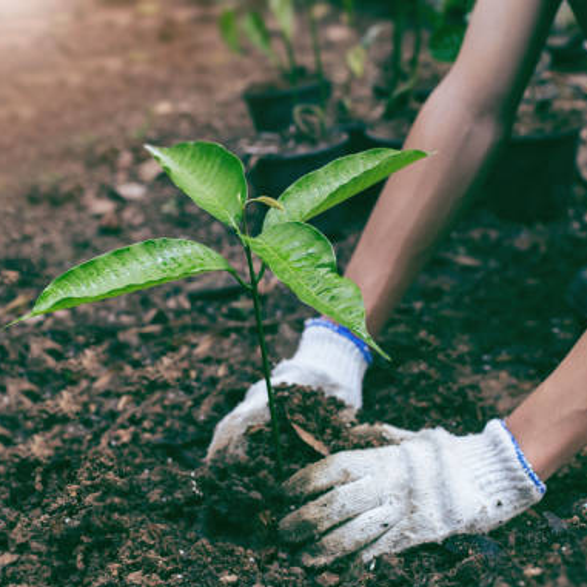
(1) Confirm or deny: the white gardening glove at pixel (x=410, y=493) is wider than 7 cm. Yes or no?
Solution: Yes.
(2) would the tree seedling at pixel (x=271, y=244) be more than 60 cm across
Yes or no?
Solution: No.
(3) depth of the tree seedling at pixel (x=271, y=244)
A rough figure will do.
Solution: 62 cm.
